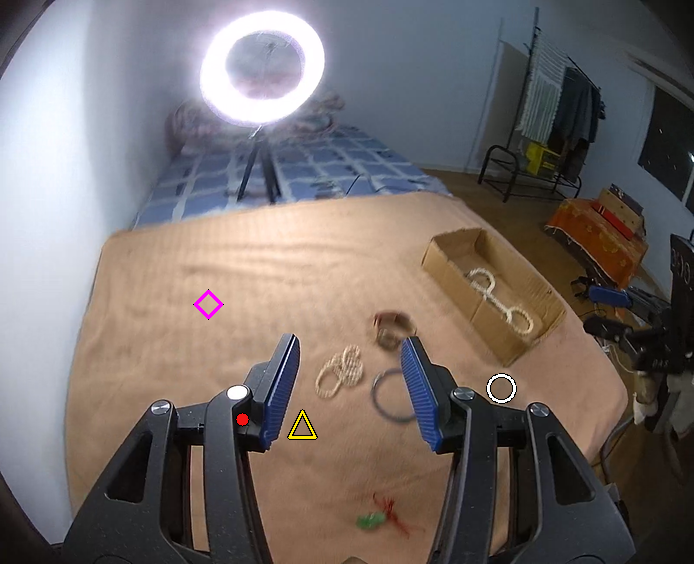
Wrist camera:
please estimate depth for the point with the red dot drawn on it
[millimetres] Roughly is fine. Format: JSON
{"value_mm": 67}
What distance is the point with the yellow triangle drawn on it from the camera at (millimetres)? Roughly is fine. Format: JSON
{"value_mm": 267}
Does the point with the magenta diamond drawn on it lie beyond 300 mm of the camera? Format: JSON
{"value": true}
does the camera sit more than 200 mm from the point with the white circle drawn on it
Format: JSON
{"value": true}
